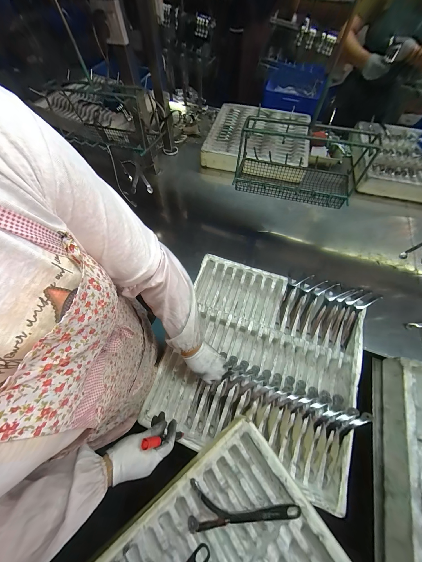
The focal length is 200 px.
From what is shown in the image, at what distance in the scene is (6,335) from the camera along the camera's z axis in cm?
15.6

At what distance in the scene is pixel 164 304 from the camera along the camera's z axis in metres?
0.363

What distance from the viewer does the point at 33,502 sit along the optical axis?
278mm

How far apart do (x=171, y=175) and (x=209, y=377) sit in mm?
1077

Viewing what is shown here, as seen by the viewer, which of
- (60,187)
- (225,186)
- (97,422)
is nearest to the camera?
(60,187)

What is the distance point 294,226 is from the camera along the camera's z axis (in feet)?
3.473

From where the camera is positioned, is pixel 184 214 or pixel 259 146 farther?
pixel 184 214

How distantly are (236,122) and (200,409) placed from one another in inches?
57.19

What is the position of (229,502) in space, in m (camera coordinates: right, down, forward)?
(0.039, 0.464, 0.415)

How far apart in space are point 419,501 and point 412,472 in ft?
0.163

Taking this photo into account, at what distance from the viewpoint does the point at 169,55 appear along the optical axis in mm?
1249

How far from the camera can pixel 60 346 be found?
191mm

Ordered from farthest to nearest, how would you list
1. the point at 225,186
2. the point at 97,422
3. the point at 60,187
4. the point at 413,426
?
the point at 225,186
the point at 413,426
the point at 97,422
the point at 60,187

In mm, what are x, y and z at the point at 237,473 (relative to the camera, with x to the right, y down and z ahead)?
(58, 416, 430)

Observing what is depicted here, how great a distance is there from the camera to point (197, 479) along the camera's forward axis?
0.409 m

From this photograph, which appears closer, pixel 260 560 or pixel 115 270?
pixel 115 270

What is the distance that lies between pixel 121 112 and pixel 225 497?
183.8cm

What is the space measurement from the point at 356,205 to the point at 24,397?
134.6 cm

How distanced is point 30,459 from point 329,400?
0.602m

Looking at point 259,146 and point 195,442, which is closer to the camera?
point 195,442

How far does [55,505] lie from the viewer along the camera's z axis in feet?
0.919

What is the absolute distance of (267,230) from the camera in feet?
3.760

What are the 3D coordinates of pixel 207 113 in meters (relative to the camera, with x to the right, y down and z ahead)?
(-0.025, -1.193, 1.412)
